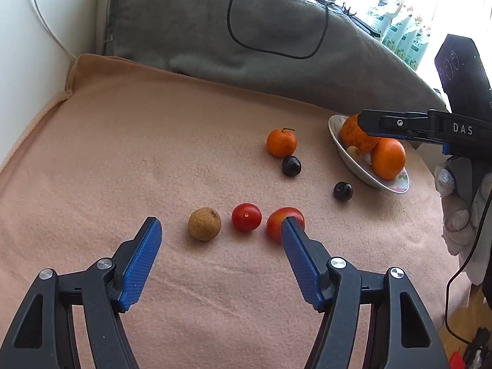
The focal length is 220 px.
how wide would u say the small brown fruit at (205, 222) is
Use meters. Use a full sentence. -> From the image, the width of the small brown fruit at (205, 222) is estimated at 0.024 m.
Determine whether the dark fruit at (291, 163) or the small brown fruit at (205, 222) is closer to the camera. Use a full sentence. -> Out of the dark fruit at (291, 163) and the small brown fruit at (205, 222), closest to the camera is the small brown fruit.
